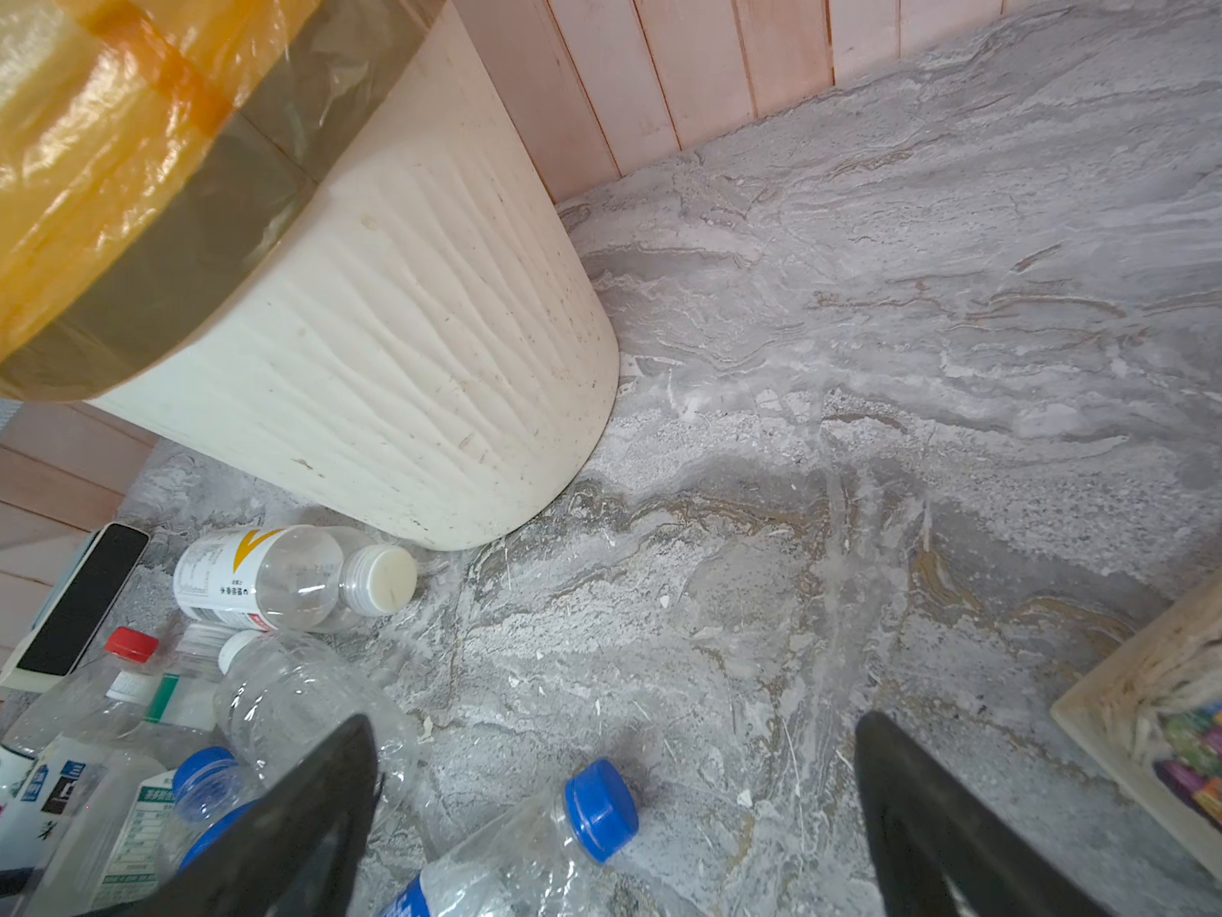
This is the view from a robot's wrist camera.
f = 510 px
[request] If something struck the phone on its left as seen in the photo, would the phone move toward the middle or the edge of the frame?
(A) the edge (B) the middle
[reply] B
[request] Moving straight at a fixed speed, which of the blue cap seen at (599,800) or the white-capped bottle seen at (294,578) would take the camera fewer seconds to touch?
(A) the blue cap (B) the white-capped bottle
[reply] A
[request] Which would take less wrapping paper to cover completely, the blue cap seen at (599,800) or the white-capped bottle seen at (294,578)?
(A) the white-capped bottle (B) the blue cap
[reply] B
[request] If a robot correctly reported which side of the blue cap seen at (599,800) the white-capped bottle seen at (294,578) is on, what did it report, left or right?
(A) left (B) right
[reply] A
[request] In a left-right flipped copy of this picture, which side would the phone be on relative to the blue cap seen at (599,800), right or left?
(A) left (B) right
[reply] B
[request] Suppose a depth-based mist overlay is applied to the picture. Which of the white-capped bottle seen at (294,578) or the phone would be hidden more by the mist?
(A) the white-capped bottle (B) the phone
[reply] B
